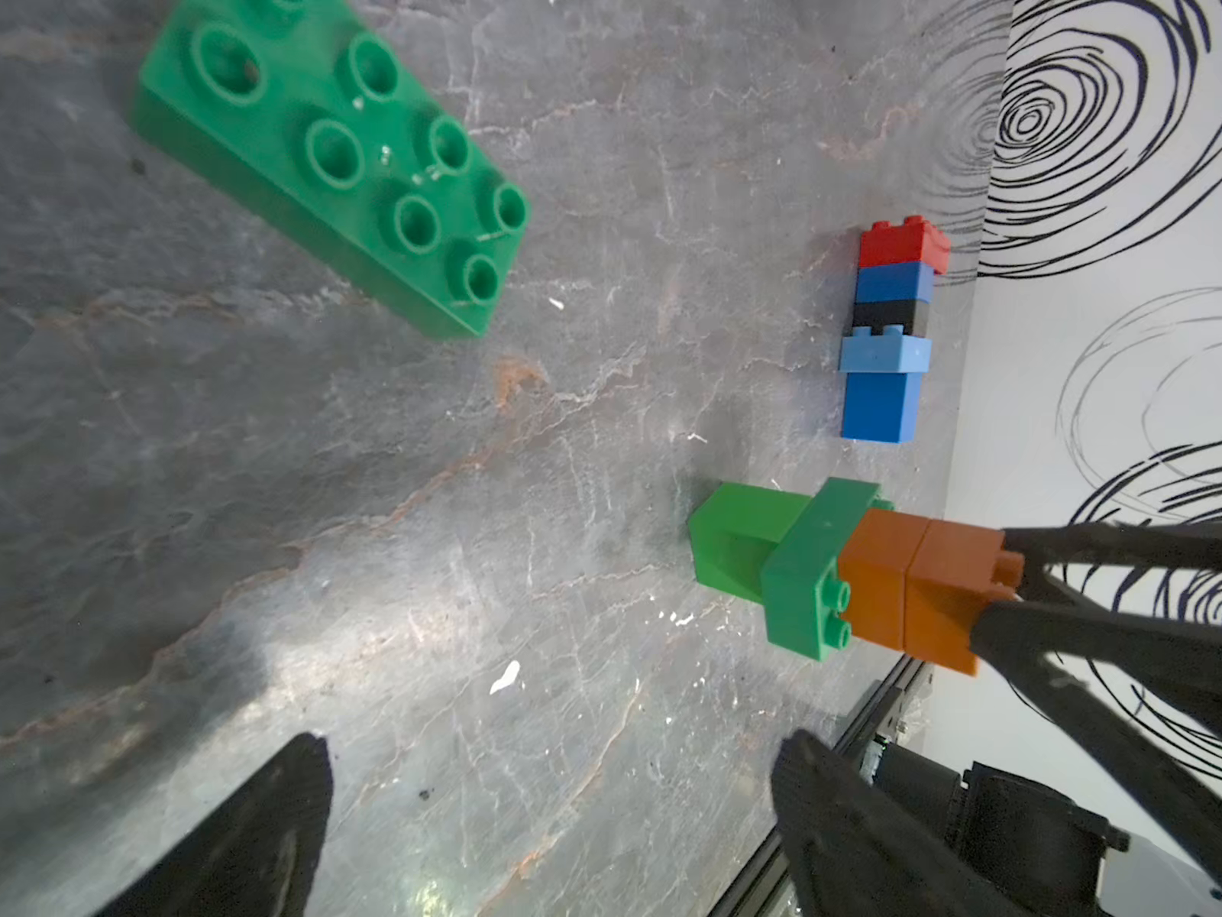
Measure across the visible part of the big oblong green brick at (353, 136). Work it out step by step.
Physical size: about 3.3 cm
Edges: (286, 233), (402, 67)
Size in the image = sqrt((402 - 286)^2 + (233 - 67)^2) = 203 px
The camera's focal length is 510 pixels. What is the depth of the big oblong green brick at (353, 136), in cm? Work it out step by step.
Distance = focal length * physical size / size in the image = 510 * 3.3 / 203 = 8.3 cm
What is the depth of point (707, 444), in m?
0.215
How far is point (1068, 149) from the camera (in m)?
0.524
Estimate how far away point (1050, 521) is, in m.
0.560
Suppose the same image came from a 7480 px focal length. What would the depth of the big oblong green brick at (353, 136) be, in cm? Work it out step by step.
Distance = focal length * physical size / size in the image = 7480 * 3.3 / 203 = 121.6 cm
